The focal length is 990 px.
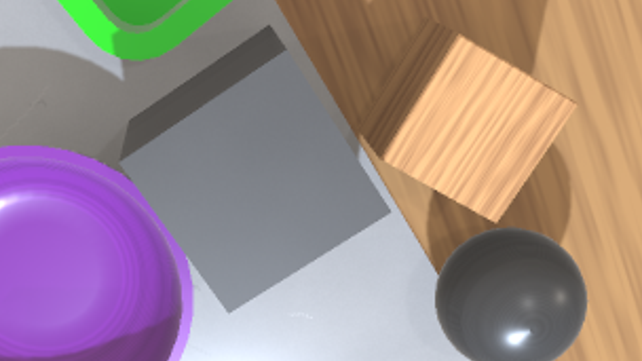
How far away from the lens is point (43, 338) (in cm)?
28.3

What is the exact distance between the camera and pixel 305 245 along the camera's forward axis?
24.0 centimetres

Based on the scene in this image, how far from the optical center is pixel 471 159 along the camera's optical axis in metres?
0.253

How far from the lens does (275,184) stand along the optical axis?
235 mm

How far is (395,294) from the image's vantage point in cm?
29.8

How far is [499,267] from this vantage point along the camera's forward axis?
26.5 centimetres

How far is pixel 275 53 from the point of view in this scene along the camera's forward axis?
230 millimetres

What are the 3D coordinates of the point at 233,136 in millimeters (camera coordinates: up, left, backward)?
(10, 20, -230)

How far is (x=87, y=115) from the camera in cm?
27.1

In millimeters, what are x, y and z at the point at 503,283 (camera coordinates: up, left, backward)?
(-27, -47, -262)
